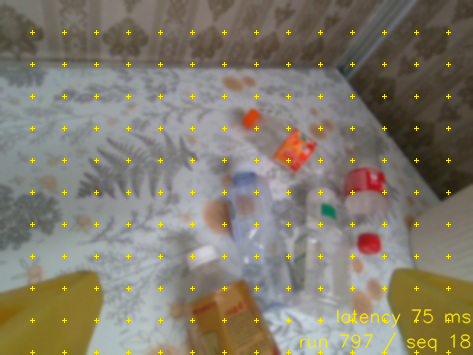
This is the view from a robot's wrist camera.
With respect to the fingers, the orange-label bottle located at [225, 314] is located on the left.
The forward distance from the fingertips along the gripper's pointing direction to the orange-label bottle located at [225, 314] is 10 cm.
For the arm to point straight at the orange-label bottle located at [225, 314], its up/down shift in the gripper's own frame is 14 cm down.
